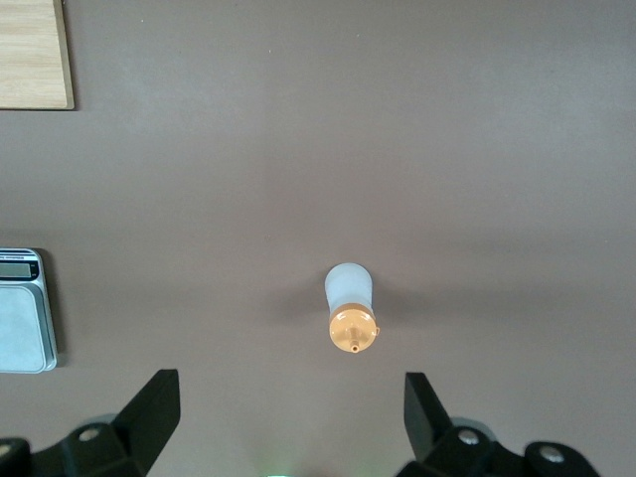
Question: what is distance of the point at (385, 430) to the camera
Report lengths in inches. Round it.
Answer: 25 in

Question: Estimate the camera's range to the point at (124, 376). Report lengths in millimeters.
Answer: 636 mm

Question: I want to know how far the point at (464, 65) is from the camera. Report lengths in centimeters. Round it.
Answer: 51 cm

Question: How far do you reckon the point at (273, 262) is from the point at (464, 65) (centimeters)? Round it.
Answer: 38 cm

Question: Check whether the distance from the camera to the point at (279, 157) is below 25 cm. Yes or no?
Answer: No

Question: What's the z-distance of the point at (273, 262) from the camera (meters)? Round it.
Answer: 0.58 m

